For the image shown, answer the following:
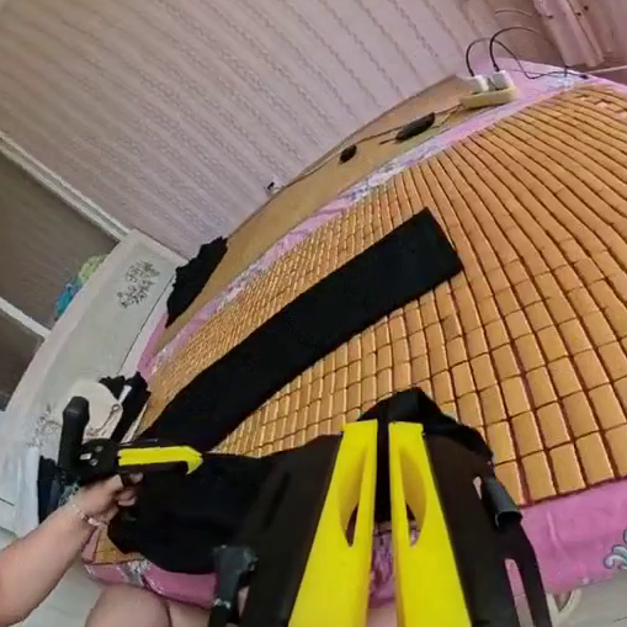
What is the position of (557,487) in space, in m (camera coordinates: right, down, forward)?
(0.145, 0.095, 0.151)

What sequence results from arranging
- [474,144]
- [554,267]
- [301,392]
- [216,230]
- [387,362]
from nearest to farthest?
1. [554,267]
2. [387,362]
3. [301,392]
4. [474,144]
5. [216,230]

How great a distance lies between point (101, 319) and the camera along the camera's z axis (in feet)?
4.66

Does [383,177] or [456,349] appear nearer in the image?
[456,349]

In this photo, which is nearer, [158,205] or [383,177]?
[383,177]

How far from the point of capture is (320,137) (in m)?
1.46

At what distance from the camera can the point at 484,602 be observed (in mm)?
43

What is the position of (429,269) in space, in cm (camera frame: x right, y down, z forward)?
(12.9, -5.5, 38.8)

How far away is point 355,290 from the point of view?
47.3 cm

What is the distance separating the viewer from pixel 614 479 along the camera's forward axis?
13.0cm

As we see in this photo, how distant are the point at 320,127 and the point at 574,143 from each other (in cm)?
122.7

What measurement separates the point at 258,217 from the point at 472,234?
123.7 centimetres

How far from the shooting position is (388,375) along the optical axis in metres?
0.33

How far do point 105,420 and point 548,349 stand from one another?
3.193ft

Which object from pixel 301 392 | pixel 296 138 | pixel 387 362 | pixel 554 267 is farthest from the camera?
pixel 296 138

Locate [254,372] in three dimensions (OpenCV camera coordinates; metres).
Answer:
(-0.093, 0.087, 0.533)

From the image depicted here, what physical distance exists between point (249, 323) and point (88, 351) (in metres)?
1.00

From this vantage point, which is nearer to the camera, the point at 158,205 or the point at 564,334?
the point at 564,334

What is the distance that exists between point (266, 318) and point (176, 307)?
954mm

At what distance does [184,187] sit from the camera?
1665 millimetres

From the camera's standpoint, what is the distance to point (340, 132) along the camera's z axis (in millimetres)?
1432

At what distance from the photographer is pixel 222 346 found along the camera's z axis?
766 mm

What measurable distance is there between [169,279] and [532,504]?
1842 mm
